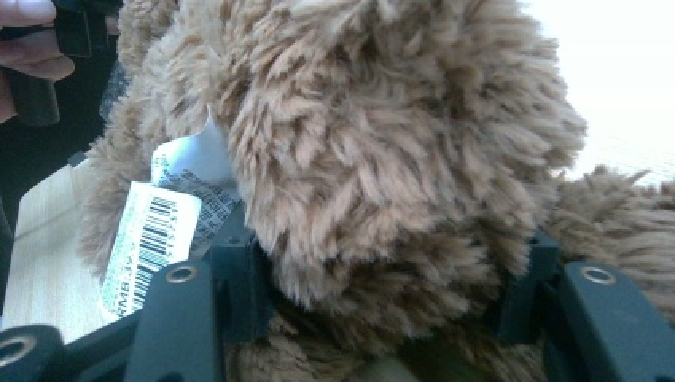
camera to point (505, 296) distance pls
Answer:
Roughly 75 millimetres
Depth-wise, point (352, 86) or the barcode tag at (153, 239): which comes first?
Answer:
Point (352, 86)
Compute the depth of point (274, 158) in camera coordinates.
Answer:
Roughly 74 millimetres
Looking at this photo, would you say point (21, 104) is nearer to the camera than point (459, 147)? Yes or no?
Answer:
No
Work out whether point (503, 210) or point (69, 156) is the more distant one.
Answer:
Point (69, 156)
